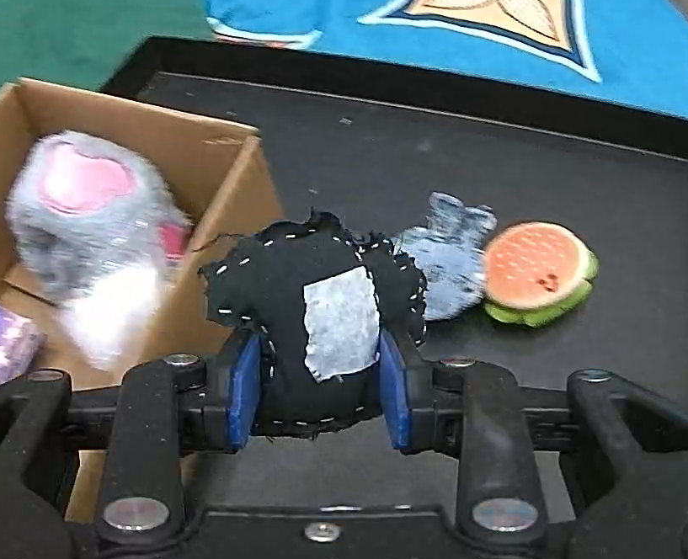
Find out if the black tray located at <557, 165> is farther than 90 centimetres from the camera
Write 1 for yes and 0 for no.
0
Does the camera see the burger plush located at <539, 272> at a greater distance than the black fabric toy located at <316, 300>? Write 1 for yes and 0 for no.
1
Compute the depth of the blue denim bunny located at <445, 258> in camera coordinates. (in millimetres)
311 millimetres
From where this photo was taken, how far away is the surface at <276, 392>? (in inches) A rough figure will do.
5 inches
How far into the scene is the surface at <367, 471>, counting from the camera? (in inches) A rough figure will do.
11 inches
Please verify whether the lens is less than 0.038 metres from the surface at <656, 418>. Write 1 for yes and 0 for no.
0
